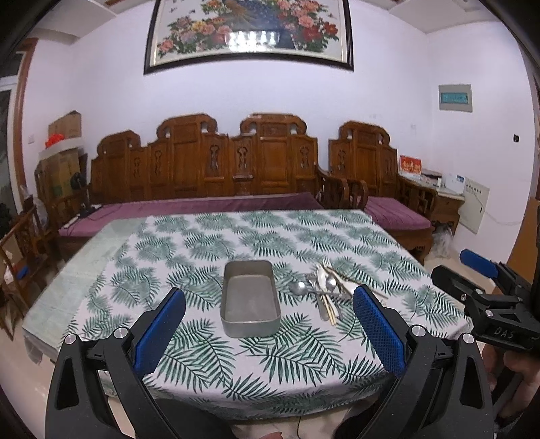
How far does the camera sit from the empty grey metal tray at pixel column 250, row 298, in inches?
19.4 in

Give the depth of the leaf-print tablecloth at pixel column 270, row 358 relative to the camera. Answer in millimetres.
345 mm

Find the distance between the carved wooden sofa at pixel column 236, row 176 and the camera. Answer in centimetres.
156.4 cm

